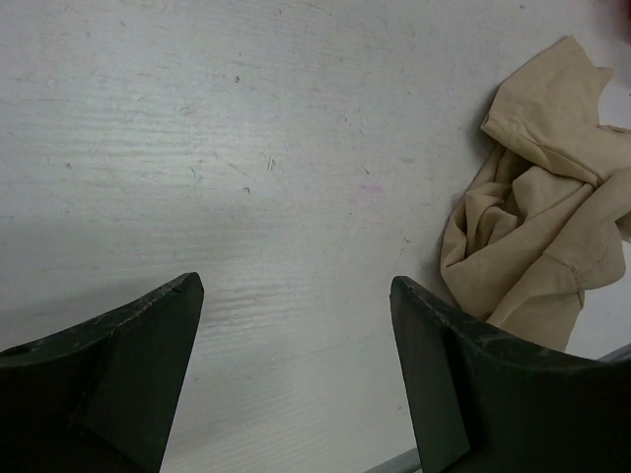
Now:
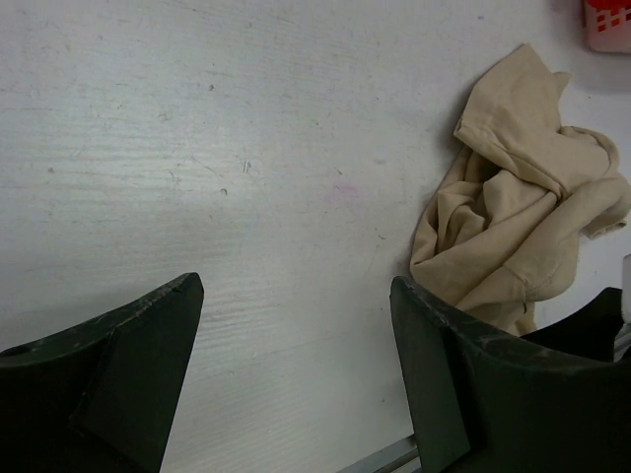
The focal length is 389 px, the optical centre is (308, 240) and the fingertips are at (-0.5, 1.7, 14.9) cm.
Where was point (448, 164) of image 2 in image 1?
[479, 164]
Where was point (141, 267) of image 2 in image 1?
[159, 268]
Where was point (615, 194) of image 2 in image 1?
out of view
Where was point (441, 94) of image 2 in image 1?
[476, 89]
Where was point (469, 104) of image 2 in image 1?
[499, 95]
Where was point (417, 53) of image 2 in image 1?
[453, 45]
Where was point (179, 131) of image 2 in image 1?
[202, 125]
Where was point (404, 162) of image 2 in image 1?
[434, 161]
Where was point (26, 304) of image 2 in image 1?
[41, 304]
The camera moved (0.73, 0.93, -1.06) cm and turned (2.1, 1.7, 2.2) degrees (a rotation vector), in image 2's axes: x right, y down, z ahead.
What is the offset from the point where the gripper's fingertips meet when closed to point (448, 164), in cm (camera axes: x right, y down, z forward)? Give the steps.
Match in image 1: (479, 164)
Lens distortion: small
Without the rotation = (479, 164) rotated by (-2.1, -1.7, -2.2) degrees = (462, 173)
Shift in x = 462 - 448 = 14 px
Pixels from centre = 462 - 308 = 154 px
Depth = (focal length × move right - pixels from centre × move ahead) / shift = (389 × 0.73 - 154 × (-1.06)) / 14 = (283.97 - (-163.24)) / 14 = 447.21 / 14 = 31.9 cm
Right of the camera = (x - centre x) × depth / focal length = (448 - 308) × 31.9 / 389 = 11.5 cm
Down from the camera = (y - centre y) × depth / focal length = (164 - 240) × 31.9 / 389 = -6.2 cm
From the fingertips = (right, down, depth) - fingertips = (11.5, -6.2, 31.9) - (-0.5, 1.7, 14.9) = (12.0, -7.9, 17.0) cm
Between the fingers? no
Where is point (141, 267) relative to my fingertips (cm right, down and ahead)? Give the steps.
Match in image 1: (159, 268)
Lens distortion: small
Without the rotation = (159, 268) rotated by (-2.1, -1.7, -2.2) degrees = (147, 289)
Shift in y = 289 - 267 = 22 px
Pixels from centre = 289 - 240 = 49 px
Depth = (focal length × move down - pixels from centre × move ahead) / shift = (389 × 0.93 - 49 × (-1.06)) / 22 = (361.77 - (-51.94)) / 22 = 413.71 / 22 = 18.8 cm
Right of the camera = (x - centre x) × depth / focal length = (141 - 308) × 18.8 / 389 = -8.1 cm
Down from the camera = (y - centre y) × depth / focal length = (267 - 240) × 18.8 / 389 = 1.3 cm
From the fingertips = (right, down, depth) - fingertips = (-8.1, 1.3, 18.8) - (-0.5, 1.7, 14.9) = (-7.6, -0.4, 3.9) cm
Between the fingers? no
